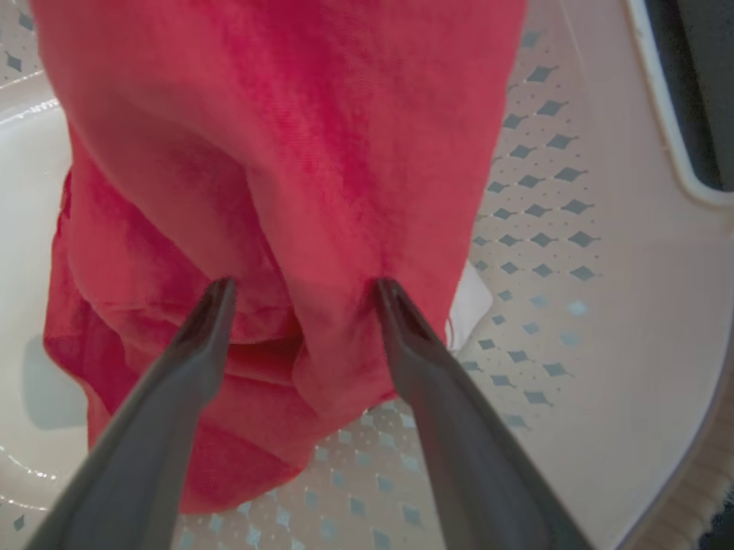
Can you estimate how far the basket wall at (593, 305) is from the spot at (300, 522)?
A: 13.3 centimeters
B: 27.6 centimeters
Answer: A
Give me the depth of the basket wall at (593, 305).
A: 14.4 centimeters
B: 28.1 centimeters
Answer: A
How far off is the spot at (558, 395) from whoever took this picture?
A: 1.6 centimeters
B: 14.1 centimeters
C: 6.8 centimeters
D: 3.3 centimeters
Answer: B
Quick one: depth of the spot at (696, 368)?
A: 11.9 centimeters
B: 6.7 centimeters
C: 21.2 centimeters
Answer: A
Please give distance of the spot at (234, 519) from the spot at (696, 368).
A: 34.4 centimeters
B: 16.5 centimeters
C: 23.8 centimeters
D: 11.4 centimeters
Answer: B
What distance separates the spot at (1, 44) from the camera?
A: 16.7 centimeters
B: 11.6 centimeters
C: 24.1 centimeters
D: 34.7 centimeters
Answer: B
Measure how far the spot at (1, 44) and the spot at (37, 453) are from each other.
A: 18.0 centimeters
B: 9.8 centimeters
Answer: A
